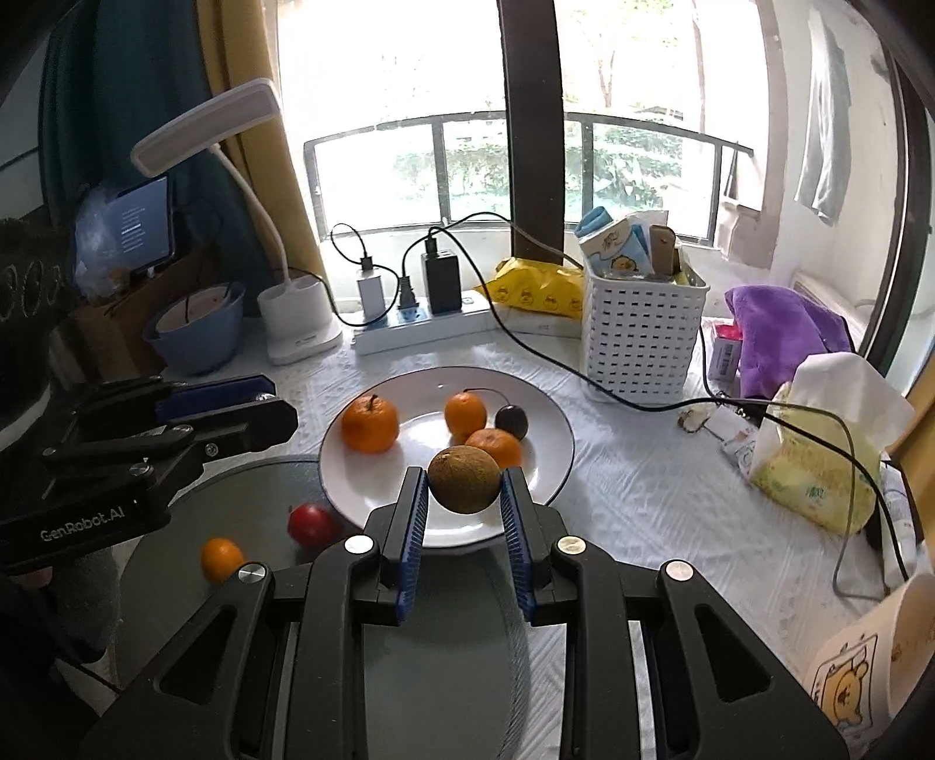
Query: Were the wrist camera rolled upside down about its lens axis, would the brown kiwi show up to the left or right of the desk lamp?
Result: left
Query: If the desk lamp were dragged vertically to the bottom of the photo, would the bottom-right quarter contain it?
Result: no
Query: If the gripper is at the image centre, which way, left or right, must it move in the image to reach the white basket located at [637, 325]?
Result: right
Query: Suppose the image is rotated 180 degrees. Which of the brown kiwi or the power strip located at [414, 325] would end up nearer the bottom edge?
Result: the power strip
Query: Which thirds line could the white basket located at [637, 325] reach without crossing the centre of the frame: left or right?
Result: right
